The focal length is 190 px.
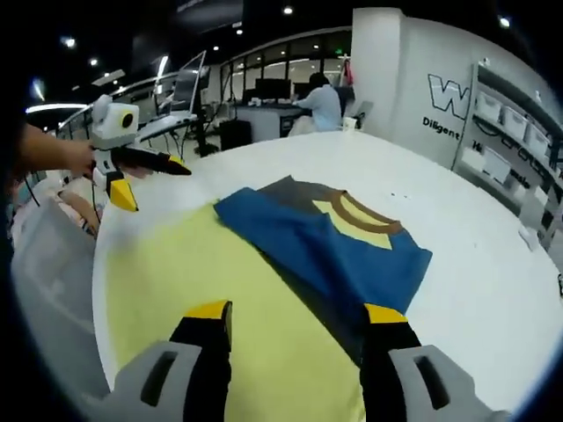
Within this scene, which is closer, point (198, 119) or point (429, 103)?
point (198, 119)

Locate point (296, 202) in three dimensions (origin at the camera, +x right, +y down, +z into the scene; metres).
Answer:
(0.008, -0.029, 0.317)

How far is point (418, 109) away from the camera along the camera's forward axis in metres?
1.646

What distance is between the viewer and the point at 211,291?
184 millimetres

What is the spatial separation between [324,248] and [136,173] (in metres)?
0.319

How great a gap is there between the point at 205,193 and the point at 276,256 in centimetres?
21.7

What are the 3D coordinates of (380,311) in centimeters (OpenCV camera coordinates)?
(5.1, 5.3, 9.0)

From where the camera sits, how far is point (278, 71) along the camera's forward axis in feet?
11.394

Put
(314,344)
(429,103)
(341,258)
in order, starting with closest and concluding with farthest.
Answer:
1. (314,344)
2. (341,258)
3. (429,103)

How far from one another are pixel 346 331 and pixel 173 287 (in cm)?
19.9

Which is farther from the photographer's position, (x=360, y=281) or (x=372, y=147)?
(x=372, y=147)

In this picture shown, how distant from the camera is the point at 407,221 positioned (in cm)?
30.2

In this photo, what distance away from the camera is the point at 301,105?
1856mm

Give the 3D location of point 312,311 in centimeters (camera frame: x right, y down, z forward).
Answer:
(2.1, 9.4, 17.4)

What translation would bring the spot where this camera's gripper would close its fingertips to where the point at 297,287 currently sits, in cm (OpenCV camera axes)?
(-0.5, 2.0, 6.9)

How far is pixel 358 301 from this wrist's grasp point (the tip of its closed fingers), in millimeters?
76

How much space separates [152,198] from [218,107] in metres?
5.638

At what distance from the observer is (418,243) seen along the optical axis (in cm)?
25.6

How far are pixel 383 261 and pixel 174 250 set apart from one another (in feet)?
0.946

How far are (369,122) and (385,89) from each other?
0.538 meters

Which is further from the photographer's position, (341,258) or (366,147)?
(366,147)

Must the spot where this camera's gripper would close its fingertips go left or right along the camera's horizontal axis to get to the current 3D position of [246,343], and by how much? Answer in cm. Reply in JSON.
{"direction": "left", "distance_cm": 5.4}

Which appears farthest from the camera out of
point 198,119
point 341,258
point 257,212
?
point 198,119

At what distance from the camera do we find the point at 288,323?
163 millimetres

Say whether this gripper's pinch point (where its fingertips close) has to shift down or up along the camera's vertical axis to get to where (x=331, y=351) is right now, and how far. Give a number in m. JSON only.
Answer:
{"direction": "down", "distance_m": 0.067}

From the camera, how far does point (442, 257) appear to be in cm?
23.1

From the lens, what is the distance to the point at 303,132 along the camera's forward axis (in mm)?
1975
